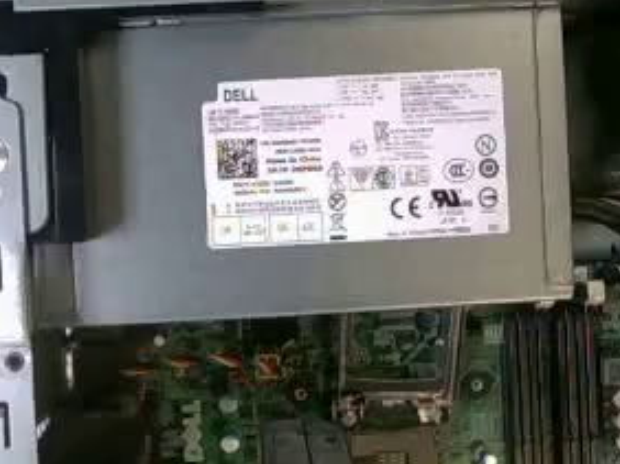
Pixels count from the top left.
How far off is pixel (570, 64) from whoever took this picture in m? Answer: 0.379 meters
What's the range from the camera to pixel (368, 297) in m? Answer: 0.227 meters
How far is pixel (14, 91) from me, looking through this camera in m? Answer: 0.200 meters
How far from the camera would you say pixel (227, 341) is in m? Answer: 0.366 meters
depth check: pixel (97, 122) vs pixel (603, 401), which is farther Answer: pixel (603, 401)
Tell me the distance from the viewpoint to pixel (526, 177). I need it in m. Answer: 0.228 meters
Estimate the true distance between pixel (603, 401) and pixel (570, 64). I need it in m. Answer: 0.144 meters
